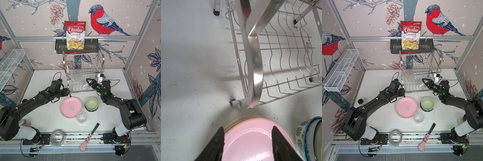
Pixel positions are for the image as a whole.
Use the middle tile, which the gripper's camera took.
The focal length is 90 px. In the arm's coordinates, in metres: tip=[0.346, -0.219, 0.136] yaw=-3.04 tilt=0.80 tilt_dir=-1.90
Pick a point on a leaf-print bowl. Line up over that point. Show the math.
Leaf-print bowl: pixel (299, 133)
Where the gripper would land: (224, 115)
Offset right in the picture ≈ 0.188 m
Offset up in the picture ≈ -0.049 m
Picture right, in the arm's axes = (cos(yaw), sin(yaw)) = (cos(-3.04), sin(-3.04)) = (-0.995, -0.101)
Picture up, in the arm's axes = (-sin(yaw), cos(yaw)) = (0.101, -0.995)
Move = offset right × picture right + offset up × picture up = 0.188 × (-0.995, -0.101) + (-0.049) × (0.101, -0.995) = (-0.192, 0.030) m
Goal = tip + move = (0.346, -0.219) + (-0.192, 0.030) = (0.154, -0.189) m
Length of the move = √((-0.192)² + 0.030²) = 0.194 m
Already lined up (within 0.02 m)? 0.194 ≥ 0.02, so no
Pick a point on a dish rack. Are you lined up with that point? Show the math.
Dish rack: pixel (256, 77)
Where the gripper would land: (224, 115)
Offset right in the picture ≈ 0.002 m
Offset up in the picture ≈ 0.049 m
Picture right, in the arm's axes = (cos(yaw), sin(yaw)) = (cos(-3.04), sin(-3.04)) = (-0.995, -0.101)
Picture up, in the arm's axes = (-sin(yaw), cos(yaw)) = (0.101, -0.995)
Move = offset right × picture right + offset up × picture up = 0.002 × (-0.995, -0.101) + 0.049 × (0.101, -0.995) = (0.003, -0.049) m
Goal = tip + move = (0.346, -0.219) + (0.003, -0.049) = (0.349, -0.268) m
Length of the move = √(0.003² + (-0.049)²) = 0.049 m
Lined up (within 0.02 m)? 0.049 ≥ 0.02, so no
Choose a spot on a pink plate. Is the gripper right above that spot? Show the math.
Pink plate: pixel (247, 140)
Where the gripper would land: (224, 115)
Offset right in the picture ≈ 0.045 m
Offset up in the picture ≈ -0.047 m
Picture right, in the arm's axes = (cos(yaw), sin(yaw)) = (cos(-3.04), sin(-3.04)) = (-0.995, -0.101)
Picture up, in the arm's axes = (-sin(yaw), cos(yaw)) = (0.101, -0.995)
Move = offset right × picture right + offset up × picture up = 0.045 × (-0.995, -0.101) + (-0.047) × (0.101, -0.995) = (-0.050, 0.042) m
Goal = tip + move = (0.346, -0.219) + (-0.050, 0.042) = (0.296, -0.177) m
Length of the move = √((-0.050)² + 0.042²) = 0.065 m
Lined up (within 0.02 m)? 0.065 ≥ 0.02, so no
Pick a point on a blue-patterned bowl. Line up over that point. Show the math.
Blue-patterned bowl: pixel (307, 140)
Where the gripper would land: (224, 115)
Offset right in the picture ≈ 0.179 m
Offset up in the picture ≈ -0.054 m
Picture right, in the arm's axes = (cos(yaw), sin(yaw)) = (cos(-3.04), sin(-3.04)) = (-0.995, -0.101)
Picture up, in the arm's axes = (-sin(yaw), cos(yaw)) = (0.101, -0.995)
Move = offset right × picture right + offset up × picture up = 0.179 × (-0.995, -0.101) + (-0.054) × (0.101, -0.995) = (-0.184, 0.036) m
Goal = tip + move = (0.346, -0.219) + (-0.184, 0.036) = (0.162, -0.183) m
Length of the move = √((-0.184)² + 0.036²) = 0.187 m
Already lined up (within 0.02 m)? 0.187 ≥ 0.02, so no
